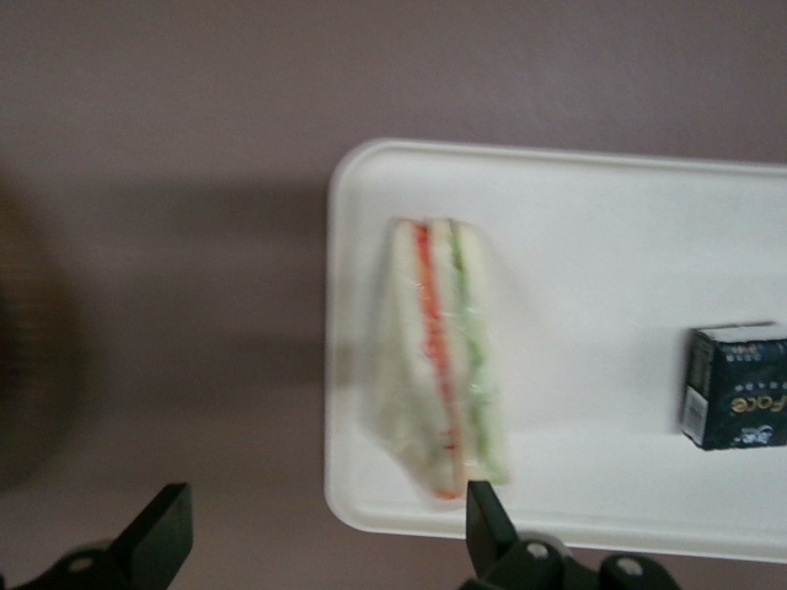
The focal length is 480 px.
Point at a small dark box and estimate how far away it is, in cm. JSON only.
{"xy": [737, 385], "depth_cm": 27.9}
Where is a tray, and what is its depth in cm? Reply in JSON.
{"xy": [590, 221], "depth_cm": 28.2}
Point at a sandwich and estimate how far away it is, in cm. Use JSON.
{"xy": [442, 361], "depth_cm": 29.8}
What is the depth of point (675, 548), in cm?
33.7
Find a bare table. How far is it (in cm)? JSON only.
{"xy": [186, 148], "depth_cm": 28.3}
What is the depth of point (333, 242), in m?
0.293
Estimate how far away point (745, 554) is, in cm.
33.9
